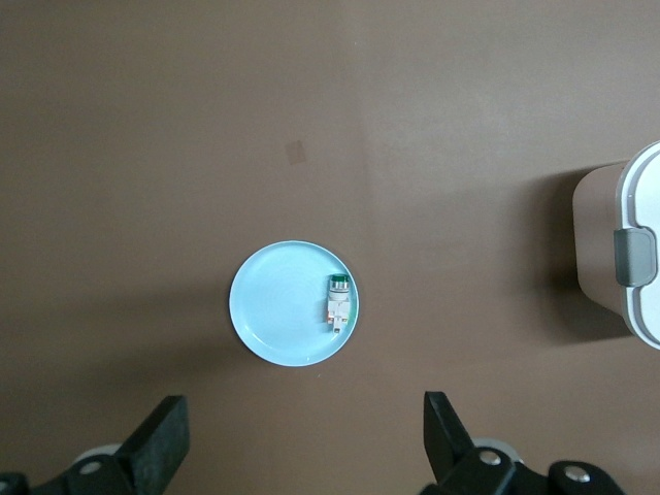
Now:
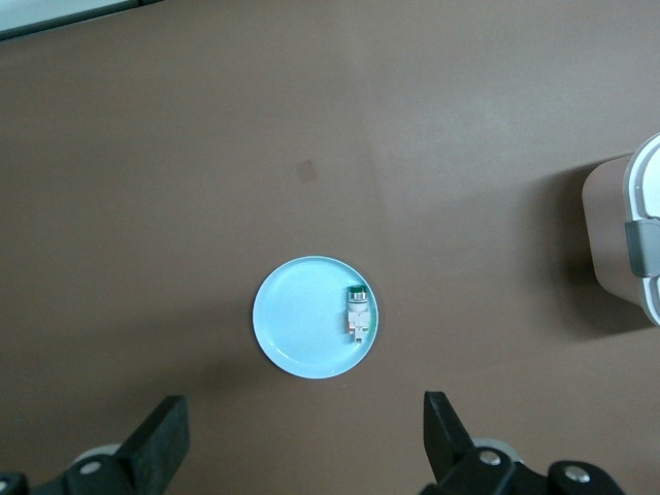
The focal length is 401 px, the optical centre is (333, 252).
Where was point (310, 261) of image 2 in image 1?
[293, 246]
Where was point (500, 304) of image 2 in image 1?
[482, 304]
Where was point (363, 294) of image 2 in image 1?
[345, 283]
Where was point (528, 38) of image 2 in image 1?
[533, 34]
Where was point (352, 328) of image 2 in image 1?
[331, 317]
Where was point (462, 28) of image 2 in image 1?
[467, 17]
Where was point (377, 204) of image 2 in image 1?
[366, 193]
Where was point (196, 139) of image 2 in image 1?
[182, 110]
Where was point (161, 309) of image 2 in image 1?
[134, 285]
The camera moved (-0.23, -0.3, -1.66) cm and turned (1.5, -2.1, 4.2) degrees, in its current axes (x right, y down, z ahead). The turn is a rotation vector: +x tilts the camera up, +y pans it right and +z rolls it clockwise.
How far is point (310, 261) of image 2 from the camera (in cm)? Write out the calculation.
In image 1: (293, 246)
Lens distortion: small
With the camera's turn undone = (293, 246) rotated by (-1.5, 2.1, -4.2) degrees = (308, 259)
Parallax in x = 308 − 310 = -2 px, too small to triangulate
Estimated depth ≈ 59.0 cm
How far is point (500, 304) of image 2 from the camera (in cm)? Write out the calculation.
In image 1: (482, 304)
Lens distortion: small
With the camera's turn undone = (482, 304) rotated by (-1.5, 2.1, -4.2) degrees = (503, 304)
Parallax in x = 503 − 500 = 3 px, too small to triangulate
Estimated depth ≈ 59.4 cm
